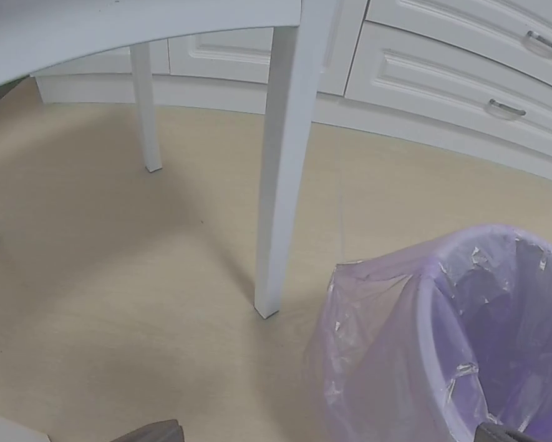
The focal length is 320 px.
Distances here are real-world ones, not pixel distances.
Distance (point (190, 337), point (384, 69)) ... 65.2 cm
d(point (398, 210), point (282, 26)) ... 50.0 cm
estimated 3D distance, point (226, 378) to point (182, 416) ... 6.9 cm
